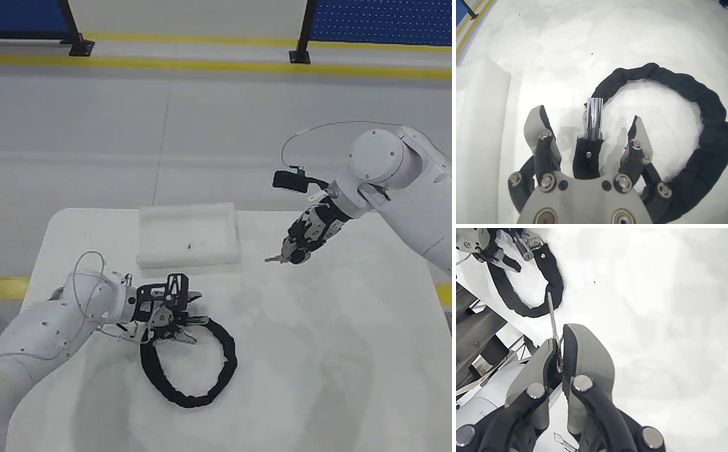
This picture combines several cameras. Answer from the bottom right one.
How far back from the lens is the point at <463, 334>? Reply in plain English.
Somewhere near 0.773 m.
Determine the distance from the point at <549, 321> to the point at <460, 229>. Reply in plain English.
Just about 0.242 m.
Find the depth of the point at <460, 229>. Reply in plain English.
Maybe 0.256 m.
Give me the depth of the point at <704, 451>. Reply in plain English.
Close to 0.445 m.
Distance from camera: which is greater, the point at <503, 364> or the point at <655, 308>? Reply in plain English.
The point at <503, 364> is further.
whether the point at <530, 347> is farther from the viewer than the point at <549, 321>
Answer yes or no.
yes
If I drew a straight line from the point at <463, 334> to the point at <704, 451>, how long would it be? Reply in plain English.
Best guess: 0.939 m.
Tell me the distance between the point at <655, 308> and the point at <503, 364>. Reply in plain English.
Estimated: 1.152 m.
